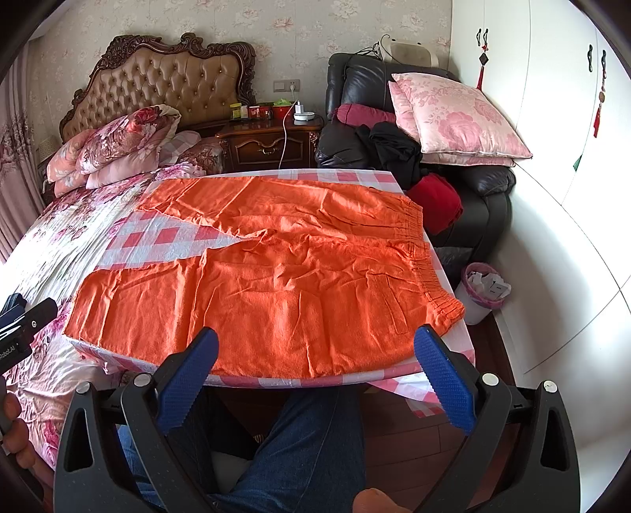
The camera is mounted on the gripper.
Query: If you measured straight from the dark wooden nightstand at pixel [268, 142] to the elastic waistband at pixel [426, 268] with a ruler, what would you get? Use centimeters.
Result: approximately 111.4 centimetres
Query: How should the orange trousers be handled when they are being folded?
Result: Smooth the wrinkles and align the legs first.
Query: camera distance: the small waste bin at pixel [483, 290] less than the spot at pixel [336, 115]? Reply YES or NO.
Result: YES
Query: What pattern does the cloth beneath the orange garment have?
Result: The cloth has a pink and white checked pattern.
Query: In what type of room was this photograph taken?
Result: A bedroom
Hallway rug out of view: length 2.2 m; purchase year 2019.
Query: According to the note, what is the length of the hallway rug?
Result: The hallway rug is 2.2 m long.
